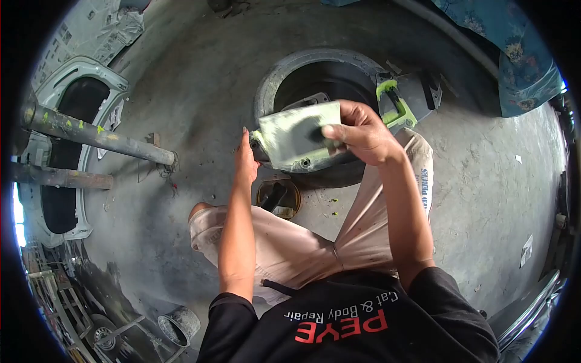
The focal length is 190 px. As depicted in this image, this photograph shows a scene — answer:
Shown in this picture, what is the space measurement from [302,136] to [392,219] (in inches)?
9.30

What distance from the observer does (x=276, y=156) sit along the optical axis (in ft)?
0.814

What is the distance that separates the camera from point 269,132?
22.9 cm

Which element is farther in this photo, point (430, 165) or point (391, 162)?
point (430, 165)

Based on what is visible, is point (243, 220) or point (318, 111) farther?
point (243, 220)

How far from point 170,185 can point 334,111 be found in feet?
3.107

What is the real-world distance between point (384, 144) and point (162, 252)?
1.132 metres

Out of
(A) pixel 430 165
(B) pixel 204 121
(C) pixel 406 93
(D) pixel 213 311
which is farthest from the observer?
(B) pixel 204 121

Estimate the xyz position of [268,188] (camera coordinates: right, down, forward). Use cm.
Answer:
(-8.8, 0.9, 59.2)

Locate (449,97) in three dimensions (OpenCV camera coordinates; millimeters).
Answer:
(891, -512, 707)

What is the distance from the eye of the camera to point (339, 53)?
58.1 cm

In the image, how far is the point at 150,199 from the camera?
842 mm

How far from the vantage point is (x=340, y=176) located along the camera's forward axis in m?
0.560

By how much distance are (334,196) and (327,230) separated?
145 mm

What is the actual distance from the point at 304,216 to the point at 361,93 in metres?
0.608

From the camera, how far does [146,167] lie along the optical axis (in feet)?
2.830

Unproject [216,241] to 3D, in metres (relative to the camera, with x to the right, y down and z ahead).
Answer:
(-0.200, 0.142, 0.425)

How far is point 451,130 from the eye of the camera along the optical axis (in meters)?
0.709

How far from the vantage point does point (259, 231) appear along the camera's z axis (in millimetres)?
466

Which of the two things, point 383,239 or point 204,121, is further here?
point 204,121

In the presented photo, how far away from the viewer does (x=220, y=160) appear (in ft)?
2.635

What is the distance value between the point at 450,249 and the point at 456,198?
26.3 cm

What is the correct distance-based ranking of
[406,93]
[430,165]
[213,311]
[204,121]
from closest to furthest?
[213,311]
[430,165]
[406,93]
[204,121]
